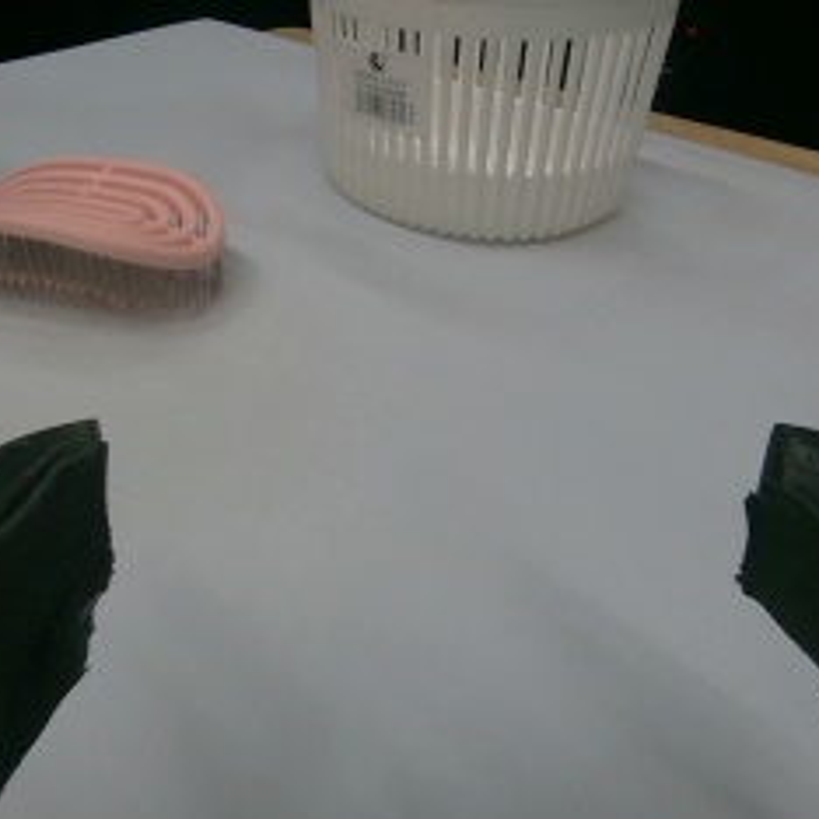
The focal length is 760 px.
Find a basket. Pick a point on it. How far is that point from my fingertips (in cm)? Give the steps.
Where the fingertips would meet: at (408, 463), depth ≈ 11.2 cm
Basket: at (491, 141), depth ≈ 29.4 cm
Ahead = object depth - fingertip depth = 29.4 - 11.2 = 18.2 cm
Right of the fingertips ≈ 4.7 cm
Down from the fingertips ≈ -11.4 cm
Total distance = √(ahead² + right² + down²) = √(18.2² + 4.7² + (-11.4)²) = 22.0 cm
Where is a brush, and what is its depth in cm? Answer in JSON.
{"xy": [61, 218], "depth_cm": 27.6}
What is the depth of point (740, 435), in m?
0.23
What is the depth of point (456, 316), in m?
0.28
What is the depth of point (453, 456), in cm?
22.5
